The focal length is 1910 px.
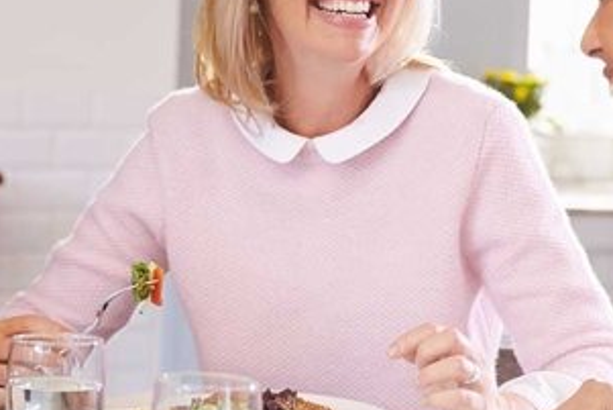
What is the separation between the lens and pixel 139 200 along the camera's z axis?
270 centimetres

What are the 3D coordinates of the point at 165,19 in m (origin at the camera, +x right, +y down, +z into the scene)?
(-0.31, -0.41, 4.23)

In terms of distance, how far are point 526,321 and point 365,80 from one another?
1.52 ft

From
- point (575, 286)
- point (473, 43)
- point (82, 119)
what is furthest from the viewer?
point (473, 43)

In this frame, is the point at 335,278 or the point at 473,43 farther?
the point at 473,43

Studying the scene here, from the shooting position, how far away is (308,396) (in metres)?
2.27

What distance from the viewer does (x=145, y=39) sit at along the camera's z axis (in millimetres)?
4209

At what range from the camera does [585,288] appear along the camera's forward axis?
2479mm

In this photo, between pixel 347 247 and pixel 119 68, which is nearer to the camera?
pixel 347 247

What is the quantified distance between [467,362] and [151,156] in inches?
32.9

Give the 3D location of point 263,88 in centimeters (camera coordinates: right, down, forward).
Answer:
(-6, -17, 277)

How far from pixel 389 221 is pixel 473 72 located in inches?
94.8

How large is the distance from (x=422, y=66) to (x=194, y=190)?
1.23ft

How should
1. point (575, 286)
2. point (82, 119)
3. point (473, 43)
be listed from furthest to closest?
point (473, 43) → point (82, 119) → point (575, 286)

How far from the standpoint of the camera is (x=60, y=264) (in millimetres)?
2642

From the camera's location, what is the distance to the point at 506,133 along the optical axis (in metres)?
2.63

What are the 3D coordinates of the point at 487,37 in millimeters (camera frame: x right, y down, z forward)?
(471, -435, 4985)

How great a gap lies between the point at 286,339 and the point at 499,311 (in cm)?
29

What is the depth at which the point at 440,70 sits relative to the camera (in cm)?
274

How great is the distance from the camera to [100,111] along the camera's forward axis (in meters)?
4.17

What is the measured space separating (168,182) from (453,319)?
45 cm

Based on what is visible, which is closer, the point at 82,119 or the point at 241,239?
the point at 241,239

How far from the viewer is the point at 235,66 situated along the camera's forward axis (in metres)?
2.75
